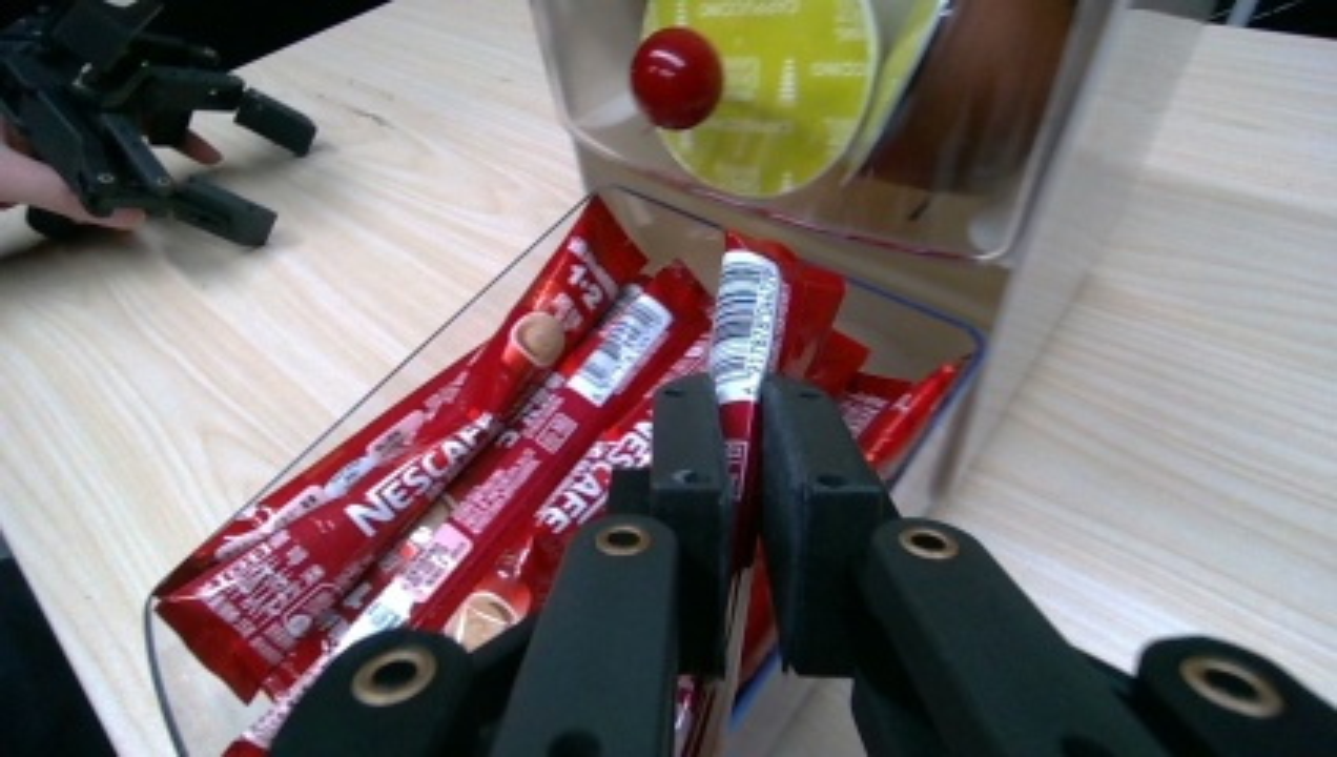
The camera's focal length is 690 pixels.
[request] Compute the depth of the red knob in camera coordinates. [centimeters] Digits only.
[reply] 11.9
[request] The red knob width in centimeters? Digits only.
[reply] 1.7
